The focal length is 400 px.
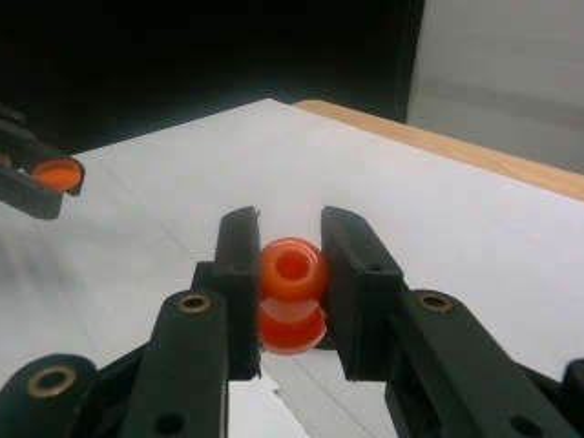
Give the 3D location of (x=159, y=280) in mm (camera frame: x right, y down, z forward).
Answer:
(-99, 46, 288)

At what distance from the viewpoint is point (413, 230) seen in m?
0.34

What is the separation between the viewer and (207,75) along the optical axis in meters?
0.80

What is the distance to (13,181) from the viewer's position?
21.8cm

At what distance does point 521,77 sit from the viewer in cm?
143.7

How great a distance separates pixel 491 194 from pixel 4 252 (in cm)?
43.6

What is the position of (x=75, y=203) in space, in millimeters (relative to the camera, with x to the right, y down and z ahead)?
(-218, -16, 381)

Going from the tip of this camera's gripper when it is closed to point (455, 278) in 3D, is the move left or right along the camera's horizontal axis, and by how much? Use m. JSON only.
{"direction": "right", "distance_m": 0.114}

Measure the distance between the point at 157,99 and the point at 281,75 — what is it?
391 millimetres

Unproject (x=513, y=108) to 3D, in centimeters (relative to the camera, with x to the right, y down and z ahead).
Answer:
(79.3, -39.8, 150.1)

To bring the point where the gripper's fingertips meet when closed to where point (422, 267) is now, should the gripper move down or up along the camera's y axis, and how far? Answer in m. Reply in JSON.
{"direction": "down", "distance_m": 0.029}

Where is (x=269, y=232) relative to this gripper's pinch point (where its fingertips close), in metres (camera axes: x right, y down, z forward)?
(-0.018, 0.005, 0.224)

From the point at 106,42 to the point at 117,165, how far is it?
0.28m

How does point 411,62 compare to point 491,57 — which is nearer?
point 491,57

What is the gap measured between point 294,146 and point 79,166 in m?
0.28

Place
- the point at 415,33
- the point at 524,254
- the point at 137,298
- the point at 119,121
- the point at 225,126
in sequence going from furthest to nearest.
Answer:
the point at 415,33 > the point at 119,121 > the point at 225,126 > the point at 524,254 > the point at 137,298

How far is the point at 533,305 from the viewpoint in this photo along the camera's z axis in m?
0.27

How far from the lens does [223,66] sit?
2.728 ft

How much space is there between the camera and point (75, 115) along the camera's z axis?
60.0 cm

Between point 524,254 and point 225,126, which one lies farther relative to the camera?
point 225,126

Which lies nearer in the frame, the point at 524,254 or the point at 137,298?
the point at 137,298

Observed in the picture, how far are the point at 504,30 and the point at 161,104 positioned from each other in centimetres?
124.2

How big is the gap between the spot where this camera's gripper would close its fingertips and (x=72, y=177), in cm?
19.6

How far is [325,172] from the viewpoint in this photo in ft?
1.40

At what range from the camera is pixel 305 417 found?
7.94 inches

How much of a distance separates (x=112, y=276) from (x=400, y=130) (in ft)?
1.40

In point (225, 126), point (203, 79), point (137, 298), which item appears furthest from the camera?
point (203, 79)
